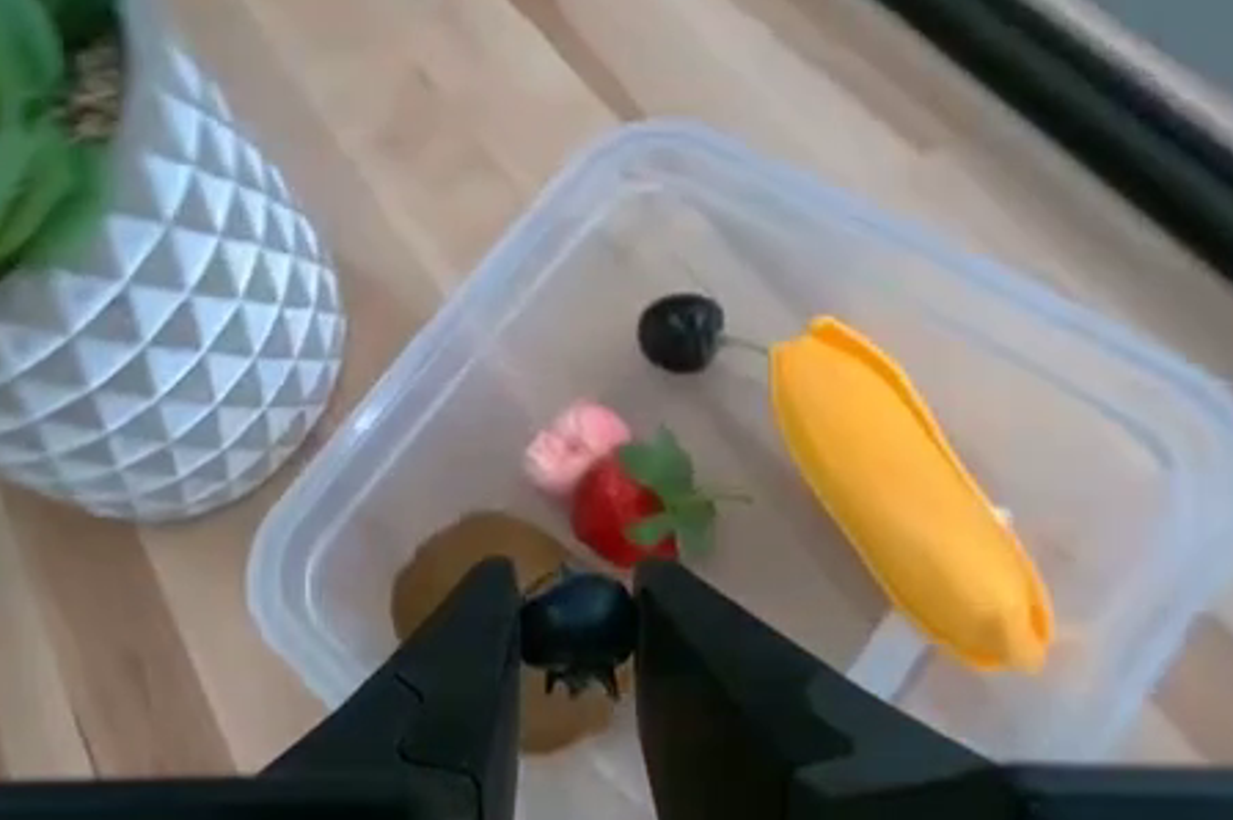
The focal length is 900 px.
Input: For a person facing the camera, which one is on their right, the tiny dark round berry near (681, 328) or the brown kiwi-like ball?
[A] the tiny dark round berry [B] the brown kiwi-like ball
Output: [B] the brown kiwi-like ball
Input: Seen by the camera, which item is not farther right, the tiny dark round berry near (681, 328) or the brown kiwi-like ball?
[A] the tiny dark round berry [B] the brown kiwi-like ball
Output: [B] the brown kiwi-like ball
